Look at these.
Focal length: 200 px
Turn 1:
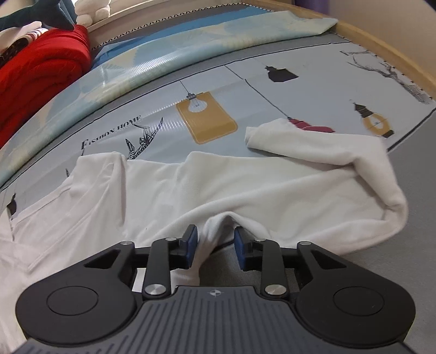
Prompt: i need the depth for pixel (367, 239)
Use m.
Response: 0.145

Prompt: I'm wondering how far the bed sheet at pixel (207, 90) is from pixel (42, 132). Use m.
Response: 0.429

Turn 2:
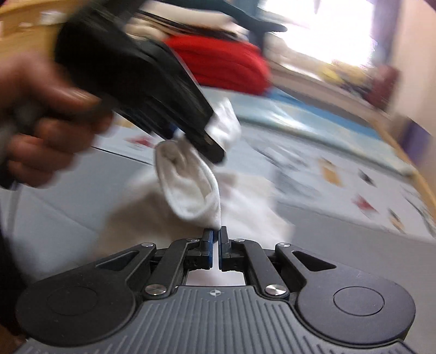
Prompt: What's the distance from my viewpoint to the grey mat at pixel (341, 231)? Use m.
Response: 0.371

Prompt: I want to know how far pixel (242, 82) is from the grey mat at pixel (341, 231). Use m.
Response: 0.750

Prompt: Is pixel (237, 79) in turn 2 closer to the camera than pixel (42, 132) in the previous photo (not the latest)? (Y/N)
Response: N.

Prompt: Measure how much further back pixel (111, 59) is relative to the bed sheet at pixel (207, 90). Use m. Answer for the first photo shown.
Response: 0.168

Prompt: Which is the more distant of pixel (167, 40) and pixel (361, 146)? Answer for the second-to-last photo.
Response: pixel (167, 40)

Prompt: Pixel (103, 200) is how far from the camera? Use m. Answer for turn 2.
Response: 0.347

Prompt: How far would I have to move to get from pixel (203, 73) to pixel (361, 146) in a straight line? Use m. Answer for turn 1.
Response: 0.311

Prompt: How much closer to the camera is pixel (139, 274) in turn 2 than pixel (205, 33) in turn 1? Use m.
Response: 0.439

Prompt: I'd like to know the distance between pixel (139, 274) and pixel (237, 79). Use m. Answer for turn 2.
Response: 0.933

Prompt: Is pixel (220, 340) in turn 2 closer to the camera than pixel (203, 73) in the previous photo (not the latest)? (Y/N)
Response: Y.

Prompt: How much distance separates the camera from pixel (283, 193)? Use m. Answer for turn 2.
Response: 0.437

